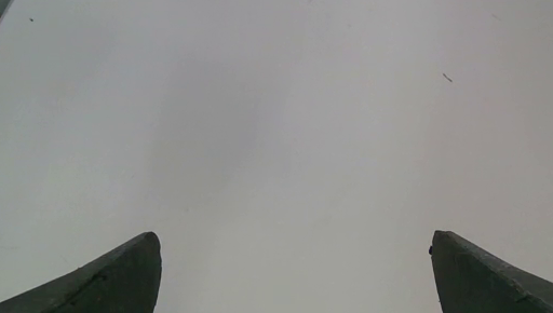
measured depth of the spot at x=300, y=244 ... 38 cm
depth of the spot at x=256, y=287 ... 36 cm
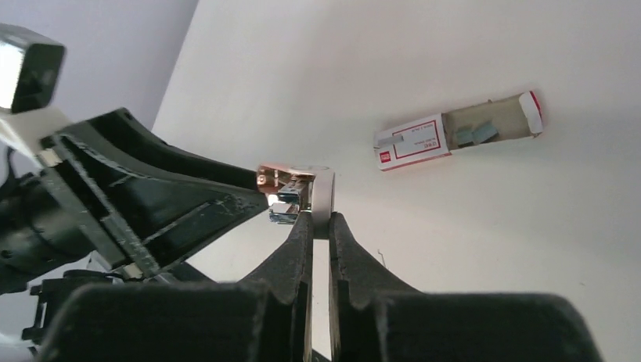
measured depth of the spot at x=627, y=230 ... 21 cm
depth of the spot at x=48, y=291 ... 39 cm
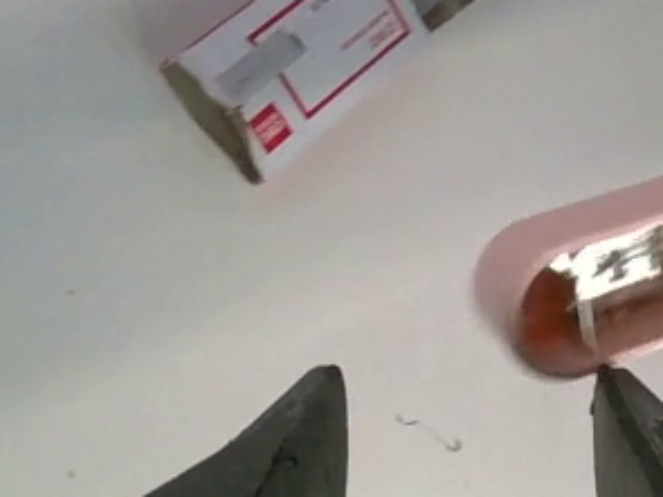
measured depth of the spot at x=214, y=70 ... 25 cm
depth of the spot at x=25, y=136 ... 25 cm
